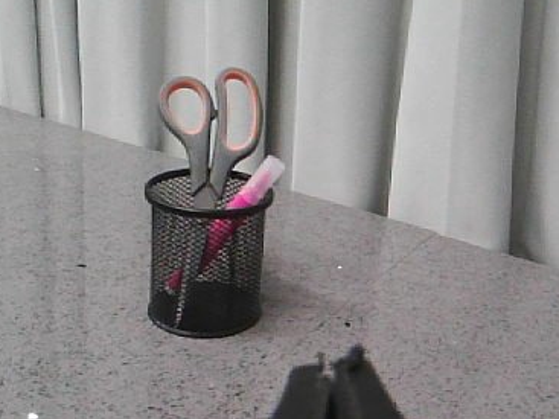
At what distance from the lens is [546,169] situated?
0.689 metres

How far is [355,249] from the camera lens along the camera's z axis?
2.238 feet

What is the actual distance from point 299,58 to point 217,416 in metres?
0.423

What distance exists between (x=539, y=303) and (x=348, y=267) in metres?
0.164

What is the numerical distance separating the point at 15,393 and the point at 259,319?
173mm

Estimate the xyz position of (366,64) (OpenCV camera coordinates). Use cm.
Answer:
(8.6, -14.4, 73.7)

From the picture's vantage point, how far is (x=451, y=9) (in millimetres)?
658

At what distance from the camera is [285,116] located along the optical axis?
80.9cm

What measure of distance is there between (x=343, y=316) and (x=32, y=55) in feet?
2.018

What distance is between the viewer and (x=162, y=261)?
516mm

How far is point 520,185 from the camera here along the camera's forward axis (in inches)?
27.73

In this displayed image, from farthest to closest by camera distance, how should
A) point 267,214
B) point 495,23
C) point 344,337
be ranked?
point 267,214, point 495,23, point 344,337

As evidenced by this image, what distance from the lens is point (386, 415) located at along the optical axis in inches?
3.63

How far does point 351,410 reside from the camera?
9.4cm

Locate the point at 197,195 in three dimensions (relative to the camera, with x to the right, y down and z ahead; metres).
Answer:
(-0.060, -0.010, 0.552)

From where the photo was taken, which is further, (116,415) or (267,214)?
(267,214)

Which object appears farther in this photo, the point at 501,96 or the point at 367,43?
the point at 367,43

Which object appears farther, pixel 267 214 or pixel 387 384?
pixel 267 214

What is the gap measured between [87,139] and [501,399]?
2.053 feet

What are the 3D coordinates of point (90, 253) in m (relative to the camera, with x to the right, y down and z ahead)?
(-0.158, 0.037, 0.643)

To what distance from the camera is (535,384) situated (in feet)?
1.630

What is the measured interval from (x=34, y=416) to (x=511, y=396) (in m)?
0.295

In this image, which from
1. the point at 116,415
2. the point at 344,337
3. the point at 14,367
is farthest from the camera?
the point at 344,337
